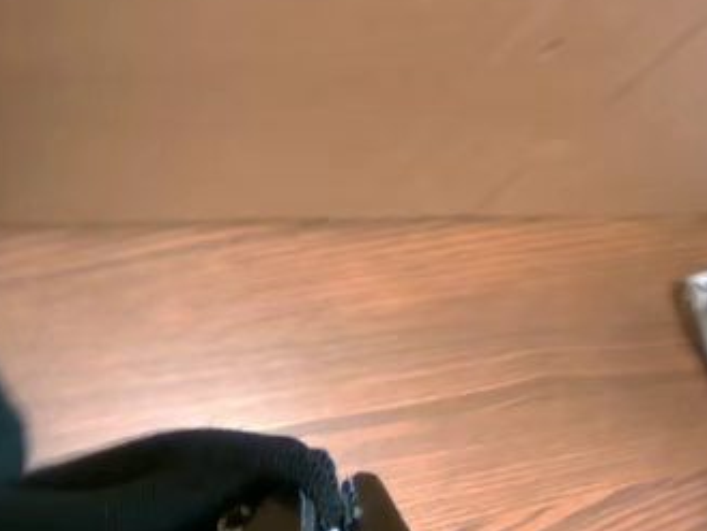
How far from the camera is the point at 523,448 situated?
571 millimetres

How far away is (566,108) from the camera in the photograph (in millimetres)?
486

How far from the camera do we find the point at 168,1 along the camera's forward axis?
30.3 cm

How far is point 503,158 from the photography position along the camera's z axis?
542mm

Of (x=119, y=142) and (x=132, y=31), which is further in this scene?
(x=119, y=142)

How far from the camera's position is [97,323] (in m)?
0.478

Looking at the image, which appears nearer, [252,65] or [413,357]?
[252,65]

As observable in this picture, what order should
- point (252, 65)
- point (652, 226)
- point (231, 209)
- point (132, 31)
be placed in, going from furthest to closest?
point (652, 226)
point (231, 209)
point (252, 65)
point (132, 31)

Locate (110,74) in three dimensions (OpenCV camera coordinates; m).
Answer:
(-0.121, -0.095, 0.341)

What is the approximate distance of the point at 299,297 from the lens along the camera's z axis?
21.66 inches

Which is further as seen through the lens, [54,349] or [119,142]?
[54,349]

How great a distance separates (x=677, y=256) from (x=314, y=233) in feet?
1.360

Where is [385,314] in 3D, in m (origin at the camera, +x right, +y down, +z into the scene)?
(0.026, 0.040, 0.575)

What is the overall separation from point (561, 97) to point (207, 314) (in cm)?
29.2

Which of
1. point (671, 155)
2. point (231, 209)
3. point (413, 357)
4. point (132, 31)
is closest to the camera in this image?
point (132, 31)

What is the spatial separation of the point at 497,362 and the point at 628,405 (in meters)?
0.137

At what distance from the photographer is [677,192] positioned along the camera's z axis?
2.343 feet

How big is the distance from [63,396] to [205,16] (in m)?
0.268

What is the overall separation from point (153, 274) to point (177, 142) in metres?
0.129

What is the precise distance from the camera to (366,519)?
3.00 inches

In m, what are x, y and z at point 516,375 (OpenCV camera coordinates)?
(0.138, 0.093, 0.601)

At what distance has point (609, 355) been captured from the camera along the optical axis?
65.1 centimetres

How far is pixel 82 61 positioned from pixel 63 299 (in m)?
0.204
